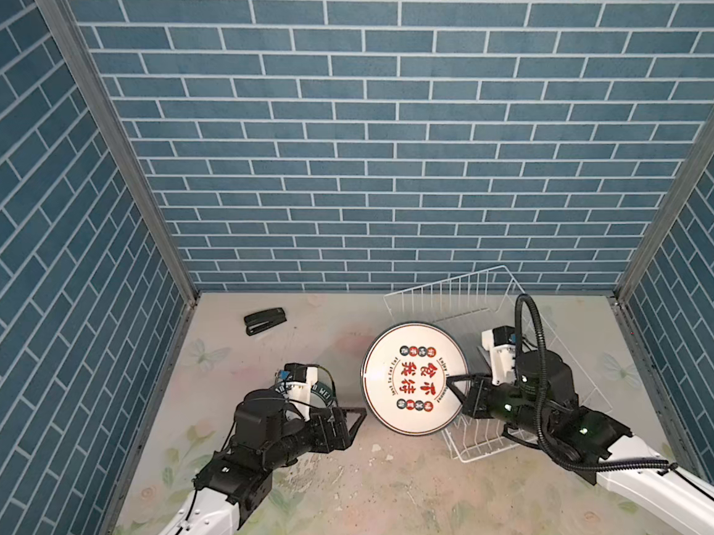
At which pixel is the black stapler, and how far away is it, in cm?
(269, 318), 114.7 cm
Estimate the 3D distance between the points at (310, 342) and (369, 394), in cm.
36.1
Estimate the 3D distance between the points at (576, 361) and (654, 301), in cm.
36.1
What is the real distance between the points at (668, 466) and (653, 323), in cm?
75.2
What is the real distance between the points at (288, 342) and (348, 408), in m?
0.453
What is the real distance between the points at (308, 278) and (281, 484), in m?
0.565
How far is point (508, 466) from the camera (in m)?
0.926
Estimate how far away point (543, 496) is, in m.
0.887
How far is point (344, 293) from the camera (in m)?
1.269
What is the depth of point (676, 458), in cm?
95.3
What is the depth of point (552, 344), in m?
1.014
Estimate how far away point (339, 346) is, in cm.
112.2
